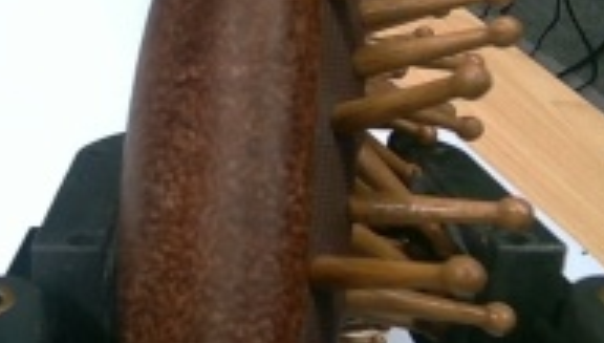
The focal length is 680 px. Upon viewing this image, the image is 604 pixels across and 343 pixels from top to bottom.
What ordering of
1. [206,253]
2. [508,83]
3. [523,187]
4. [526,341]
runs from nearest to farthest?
[206,253] < [526,341] < [523,187] < [508,83]

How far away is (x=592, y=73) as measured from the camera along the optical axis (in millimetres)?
1438

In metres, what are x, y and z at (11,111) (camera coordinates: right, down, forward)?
(-0.159, -0.032, 0.355)

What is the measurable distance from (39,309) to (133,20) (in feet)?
1.186

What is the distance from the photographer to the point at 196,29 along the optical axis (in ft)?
0.218

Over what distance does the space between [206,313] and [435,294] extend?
0.096 feet

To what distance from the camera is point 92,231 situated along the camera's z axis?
79 millimetres

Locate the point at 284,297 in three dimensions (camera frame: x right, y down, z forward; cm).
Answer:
(-0.2, 1.1, 6.3)

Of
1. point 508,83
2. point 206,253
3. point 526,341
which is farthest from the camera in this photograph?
point 508,83

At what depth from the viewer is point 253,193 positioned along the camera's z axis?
6.3 centimetres

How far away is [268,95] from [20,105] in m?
0.332

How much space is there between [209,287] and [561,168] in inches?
14.00

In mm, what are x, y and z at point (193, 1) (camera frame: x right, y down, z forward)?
(-11, -17, 68)

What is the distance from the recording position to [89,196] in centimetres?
8.6

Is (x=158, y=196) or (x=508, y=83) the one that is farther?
(x=508, y=83)

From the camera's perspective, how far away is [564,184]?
38.1 centimetres

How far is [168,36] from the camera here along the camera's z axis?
68 mm

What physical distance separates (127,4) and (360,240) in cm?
36.4

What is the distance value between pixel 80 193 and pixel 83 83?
0.306 meters

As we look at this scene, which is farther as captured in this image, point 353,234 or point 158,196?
point 353,234

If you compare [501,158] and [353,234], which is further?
[501,158]

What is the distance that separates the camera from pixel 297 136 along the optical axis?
0.065 m

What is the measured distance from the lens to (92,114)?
1.181 feet
